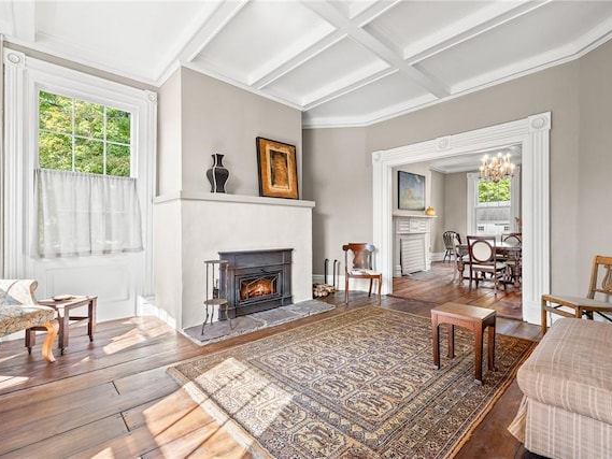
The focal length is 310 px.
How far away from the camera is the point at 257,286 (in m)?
3.96

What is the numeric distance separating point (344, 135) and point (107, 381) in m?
4.76

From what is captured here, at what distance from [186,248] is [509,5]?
3788mm

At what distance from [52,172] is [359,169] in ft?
13.9

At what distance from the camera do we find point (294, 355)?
2.64 meters

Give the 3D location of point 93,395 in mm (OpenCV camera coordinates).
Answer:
(-1408, 1095, 2018)

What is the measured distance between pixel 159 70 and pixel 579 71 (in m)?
4.75

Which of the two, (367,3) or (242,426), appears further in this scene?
(367,3)

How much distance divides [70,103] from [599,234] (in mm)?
5849

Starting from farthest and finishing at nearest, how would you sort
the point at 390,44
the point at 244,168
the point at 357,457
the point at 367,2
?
1. the point at 244,168
2. the point at 390,44
3. the point at 367,2
4. the point at 357,457

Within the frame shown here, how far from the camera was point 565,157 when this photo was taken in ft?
11.1

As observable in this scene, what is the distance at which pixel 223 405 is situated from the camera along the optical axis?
1894mm

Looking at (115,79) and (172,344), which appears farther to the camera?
(115,79)

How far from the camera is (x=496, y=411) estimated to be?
73.1 inches

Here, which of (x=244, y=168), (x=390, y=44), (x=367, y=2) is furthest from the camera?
(x=244, y=168)

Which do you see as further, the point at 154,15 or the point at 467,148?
the point at 467,148

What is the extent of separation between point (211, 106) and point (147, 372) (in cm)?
299

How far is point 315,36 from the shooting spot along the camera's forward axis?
3150mm

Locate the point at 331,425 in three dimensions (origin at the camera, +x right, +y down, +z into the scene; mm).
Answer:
(145, 1095, 1715)

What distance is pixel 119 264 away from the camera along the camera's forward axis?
3.70m

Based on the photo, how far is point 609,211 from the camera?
9.95 feet

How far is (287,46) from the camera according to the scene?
135 inches

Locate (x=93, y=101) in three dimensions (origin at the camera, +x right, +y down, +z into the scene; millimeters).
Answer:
(-2495, -1500, 3575)
